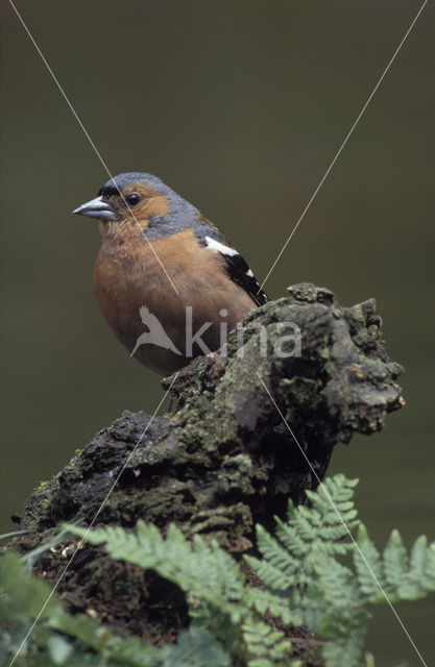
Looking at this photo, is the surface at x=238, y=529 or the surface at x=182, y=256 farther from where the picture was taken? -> The surface at x=182, y=256.
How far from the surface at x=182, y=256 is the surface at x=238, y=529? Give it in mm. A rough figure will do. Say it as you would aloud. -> Two hundred thirty-nine millimetres.
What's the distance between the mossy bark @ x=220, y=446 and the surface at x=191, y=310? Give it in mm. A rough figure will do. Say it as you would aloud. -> One hundred ninety-two millimetres.
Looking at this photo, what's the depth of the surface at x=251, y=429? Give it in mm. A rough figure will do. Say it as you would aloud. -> Four hundred twenty-four millimetres.
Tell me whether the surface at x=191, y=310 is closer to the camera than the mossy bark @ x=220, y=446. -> No.
